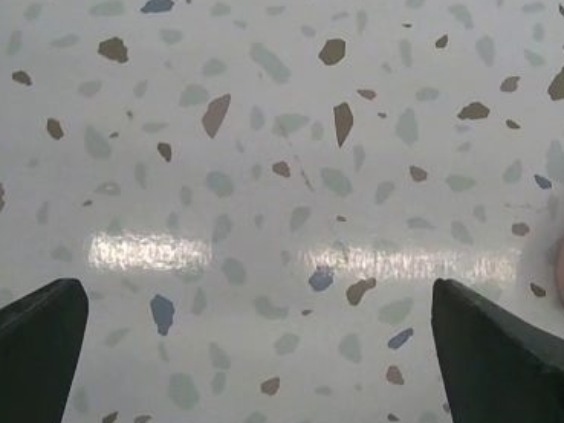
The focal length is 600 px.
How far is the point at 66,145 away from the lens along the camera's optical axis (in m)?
0.342

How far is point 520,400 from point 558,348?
1.1 centimetres

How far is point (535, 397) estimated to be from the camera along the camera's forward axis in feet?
0.290

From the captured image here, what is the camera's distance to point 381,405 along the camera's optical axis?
31.9 cm

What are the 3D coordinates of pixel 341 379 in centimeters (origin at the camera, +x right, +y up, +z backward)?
(3.2, -9.0, -32.1)

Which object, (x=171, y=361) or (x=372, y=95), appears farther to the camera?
(x=372, y=95)

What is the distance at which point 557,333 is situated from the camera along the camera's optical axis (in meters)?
0.328

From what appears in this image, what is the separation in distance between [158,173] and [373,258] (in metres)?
0.131

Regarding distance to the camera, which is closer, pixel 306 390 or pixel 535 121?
pixel 306 390

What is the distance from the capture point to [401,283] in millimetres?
331

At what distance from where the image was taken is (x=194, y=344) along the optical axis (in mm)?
323

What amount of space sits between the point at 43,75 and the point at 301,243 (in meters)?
0.182

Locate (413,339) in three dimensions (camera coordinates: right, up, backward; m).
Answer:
(0.072, -0.070, -0.326)

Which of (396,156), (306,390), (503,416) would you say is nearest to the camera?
(503,416)

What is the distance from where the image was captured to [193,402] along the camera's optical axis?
12.52 inches

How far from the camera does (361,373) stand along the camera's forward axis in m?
0.322

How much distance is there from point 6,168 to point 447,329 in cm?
28.7

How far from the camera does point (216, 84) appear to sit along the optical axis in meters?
0.351

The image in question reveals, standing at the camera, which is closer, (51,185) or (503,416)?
(503,416)

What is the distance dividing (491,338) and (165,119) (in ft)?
0.894

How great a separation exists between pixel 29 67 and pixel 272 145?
15.2 cm

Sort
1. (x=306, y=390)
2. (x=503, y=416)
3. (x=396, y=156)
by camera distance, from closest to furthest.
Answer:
(x=503, y=416) < (x=306, y=390) < (x=396, y=156)

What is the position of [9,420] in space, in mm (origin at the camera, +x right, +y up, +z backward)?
(-49, -38, -108)
